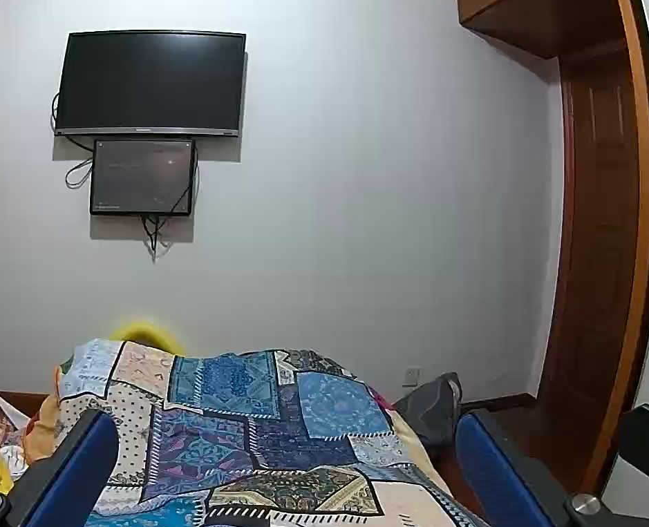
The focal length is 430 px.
[INFO] nearer the camera, pixel 255,400 or pixel 50,368: Pixel 255,400
[INFO] which nearer pixel 601,201 vs pixel 80,157: Pixel 80,157
[INFO] pixel 587,22 depth from viewpoint: 1.49 m
